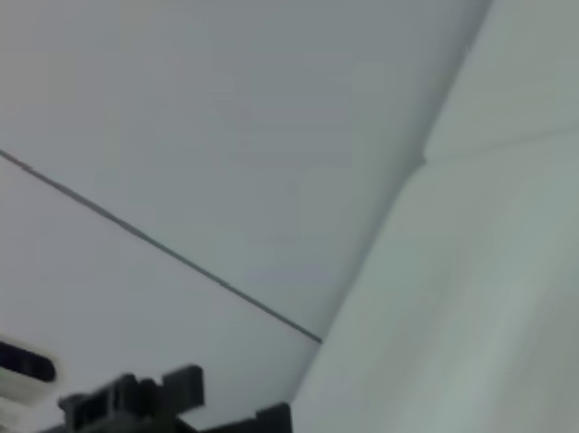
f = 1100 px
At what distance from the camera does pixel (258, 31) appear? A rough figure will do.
It's 37 inches away.
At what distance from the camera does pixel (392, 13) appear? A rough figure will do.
It's 39 inches away.
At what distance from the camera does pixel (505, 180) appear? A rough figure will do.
It's 32 inches away.
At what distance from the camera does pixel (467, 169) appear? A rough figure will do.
It's 35 inches away.
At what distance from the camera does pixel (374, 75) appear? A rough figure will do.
It's 39 inches away.
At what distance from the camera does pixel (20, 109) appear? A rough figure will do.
It's 35 inches away.
